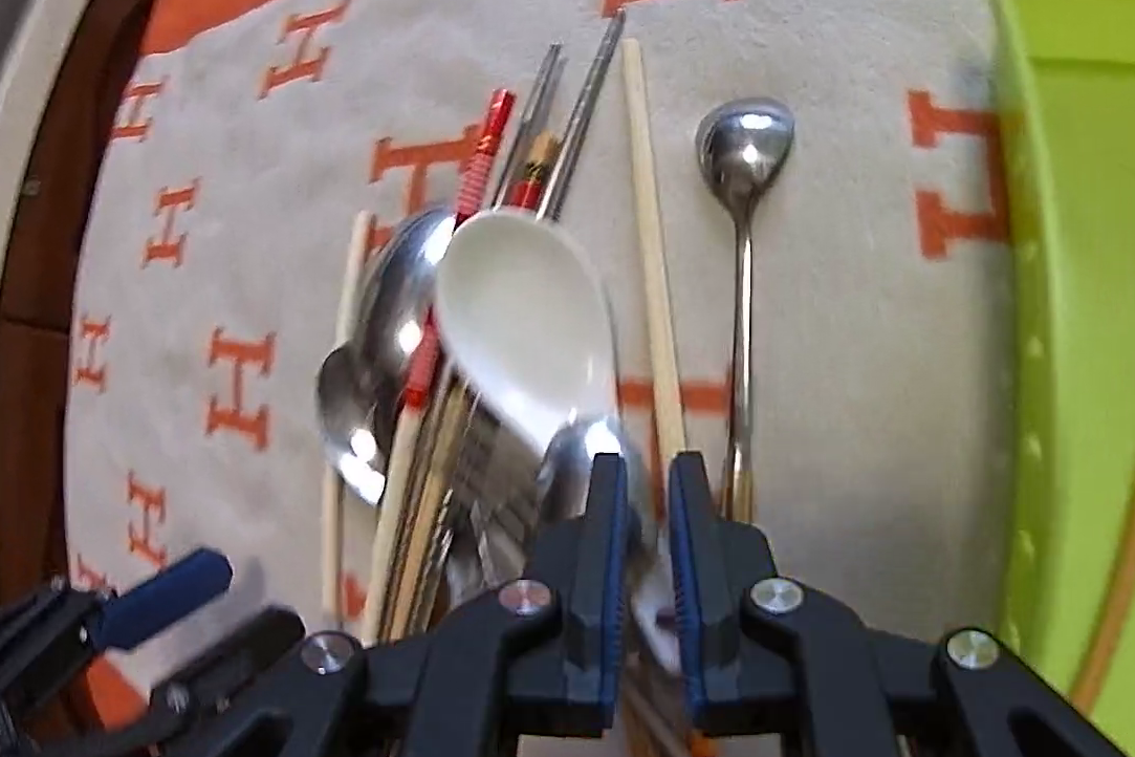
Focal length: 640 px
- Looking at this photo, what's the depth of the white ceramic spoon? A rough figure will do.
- approx. 6 in
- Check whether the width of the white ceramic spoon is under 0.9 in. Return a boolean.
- false
